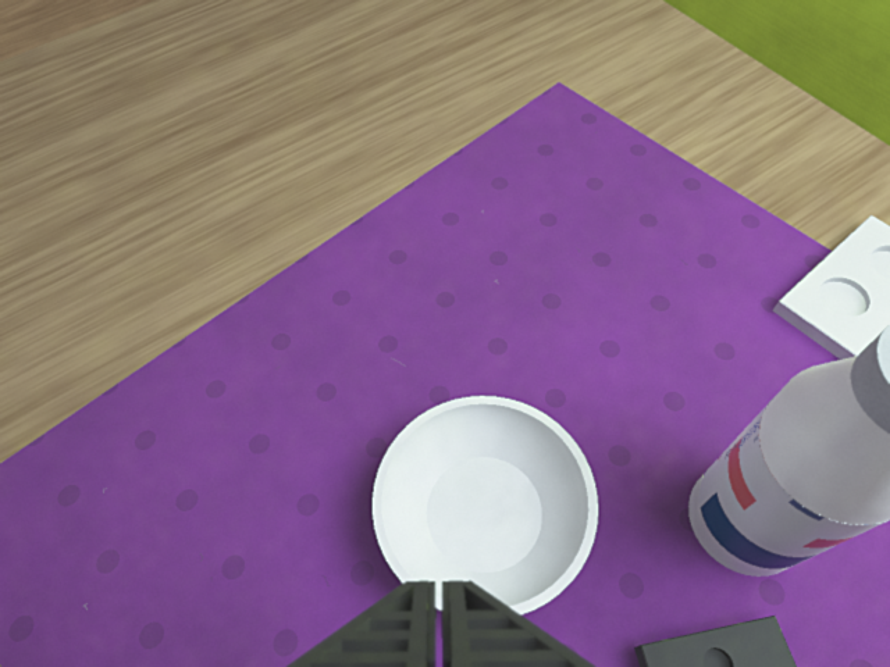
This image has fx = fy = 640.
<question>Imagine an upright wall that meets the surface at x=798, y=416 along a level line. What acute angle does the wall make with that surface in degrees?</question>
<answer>20°</answer>
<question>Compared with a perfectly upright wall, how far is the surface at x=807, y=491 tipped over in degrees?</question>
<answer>0°</answer>
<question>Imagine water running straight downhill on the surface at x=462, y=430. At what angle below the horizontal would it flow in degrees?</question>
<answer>48°</answer>
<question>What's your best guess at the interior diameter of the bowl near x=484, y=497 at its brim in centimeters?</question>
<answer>8cm</answer>
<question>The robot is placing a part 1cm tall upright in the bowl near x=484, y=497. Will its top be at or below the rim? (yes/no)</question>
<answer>yes</answer>
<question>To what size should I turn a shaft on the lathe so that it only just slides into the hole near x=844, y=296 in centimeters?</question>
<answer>2cm</answer>
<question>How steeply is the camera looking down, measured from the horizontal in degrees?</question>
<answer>59°</answer>
